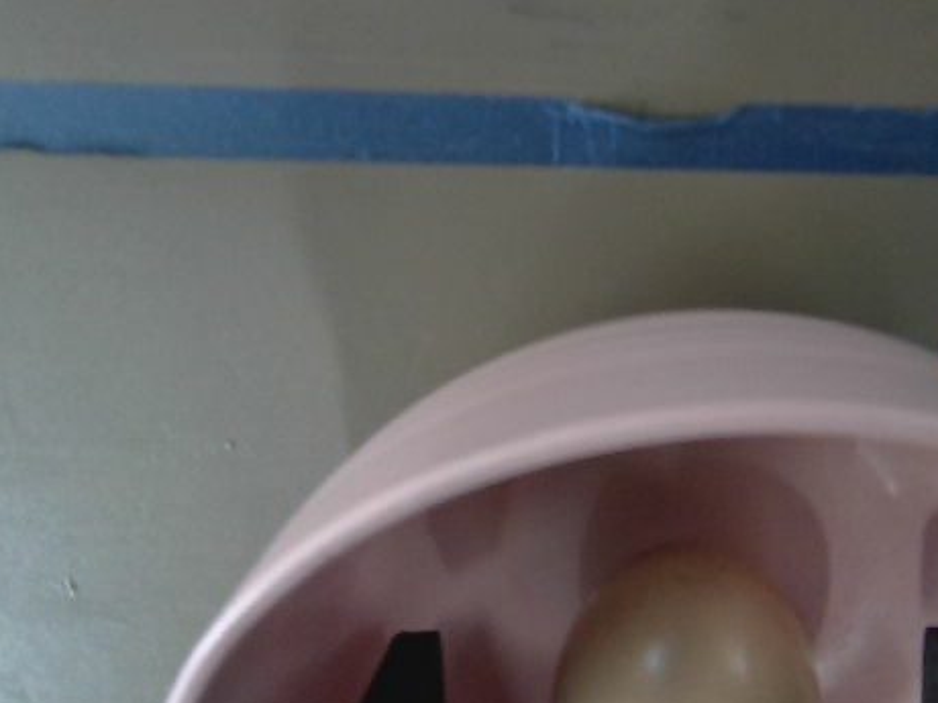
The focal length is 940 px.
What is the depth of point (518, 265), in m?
0.135
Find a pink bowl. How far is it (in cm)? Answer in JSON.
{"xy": [906, 498], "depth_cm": 14.7}
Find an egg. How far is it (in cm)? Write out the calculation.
Location: (688, 699)
Endpoints: (555, 681), (816, 681)
Size in pixels = 816 − 555 = 261 px
Physical size ≈ 4.1 cm
Depth = focal length × physical size ÷ size in pixels = 940 × 4.1 ÷ 261 = 14.8 cm
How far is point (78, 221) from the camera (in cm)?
13.1
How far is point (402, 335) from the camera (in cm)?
13.9
